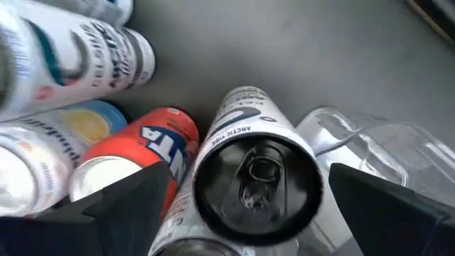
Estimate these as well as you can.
If the picture were flipped upside down, would the blue-and-silver can at pixel [67, 131] be above the tall white can at pixel [248, 177]?
no
Suppose the wrist-camera picture is spun 180 degrees. Of the blue-and-silver can at pixel [67, 131] or the tall white can at pixel [248, 177], which ends up closer to the image's top?
the tall white can
If the red Fanta can at pixel [153, 145] slid into the tall white can at pixel [248, 177], which way would the tall white can at pixel [248, 177] get knocked from the camera's view, left or right?
right
In Hebrew reading order, which of the tall white can at pixel [248, 177] or the red Fanta can at pixel [153, 145] would be read last?
the red Fanta can
In the OpenGL convention, where the camera looks down the negative z axis, which object has a z value nearer to zero, the tall white can at pixel [248, 177] or the blue-and-silver can at pixel [67, 131]?
the tall white can
If you push the blue-and-silver can at pixel [67, 131] sideways from its left side, as seen from the camera, does it move away from the gripper or toward the gripper?
toward the gripper
